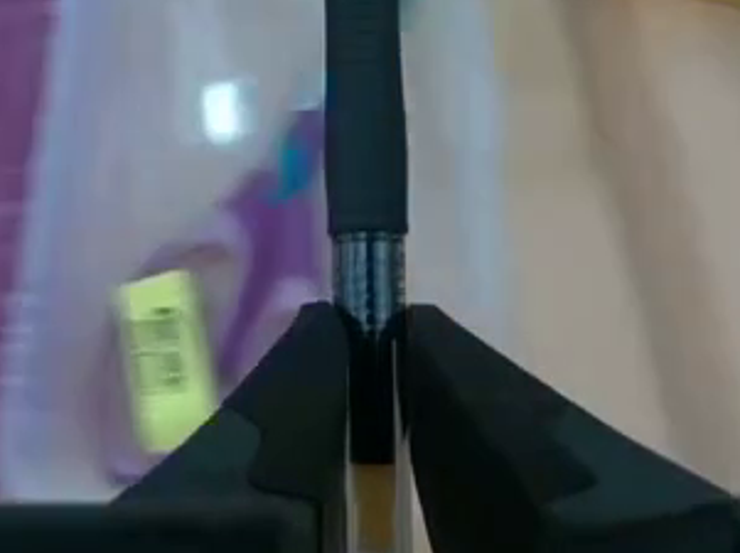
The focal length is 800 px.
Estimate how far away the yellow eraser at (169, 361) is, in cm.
22.9
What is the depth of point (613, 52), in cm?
25.8
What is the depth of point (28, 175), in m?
0.277
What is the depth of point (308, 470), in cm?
6.4
